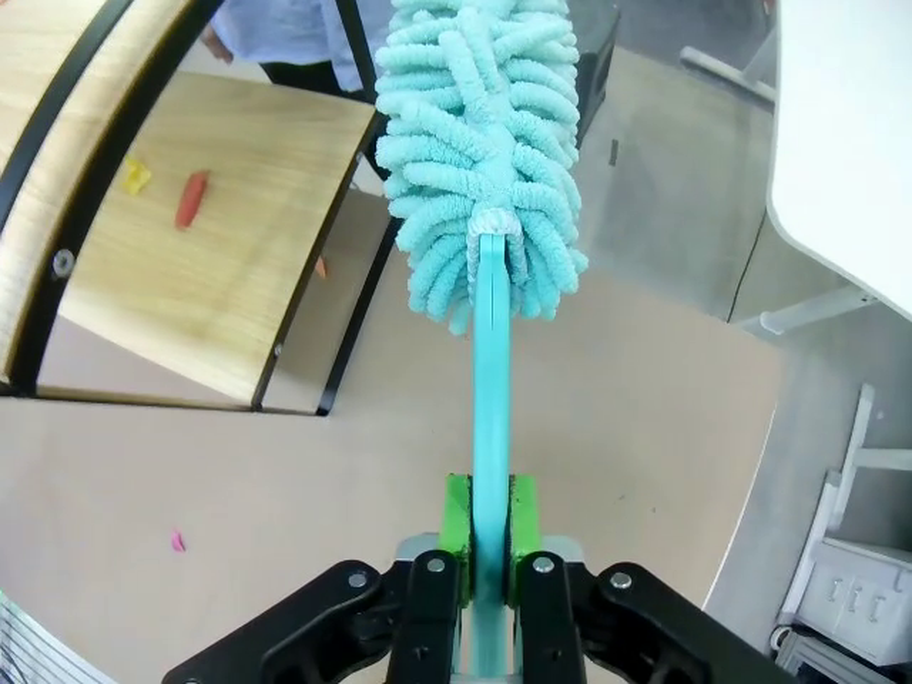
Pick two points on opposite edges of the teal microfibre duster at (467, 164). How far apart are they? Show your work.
Physical size ≈ 5.2 cm
Edges: (388, 168), (575, 160)
Size in the image = √((575 − 388)² + (168 − 160)²) = 187 px
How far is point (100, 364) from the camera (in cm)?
44.5
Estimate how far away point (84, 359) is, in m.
0.446
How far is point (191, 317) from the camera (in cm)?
28.3
